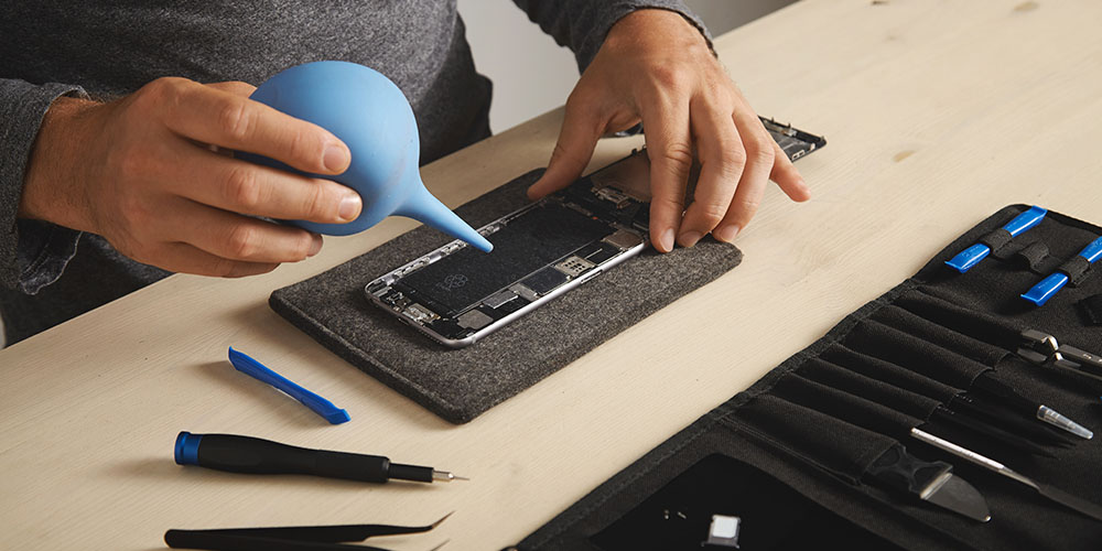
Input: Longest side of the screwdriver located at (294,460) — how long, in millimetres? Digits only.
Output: 137
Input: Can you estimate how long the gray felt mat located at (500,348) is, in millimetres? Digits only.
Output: 242
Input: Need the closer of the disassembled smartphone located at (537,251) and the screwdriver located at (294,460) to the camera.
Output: screwdriver
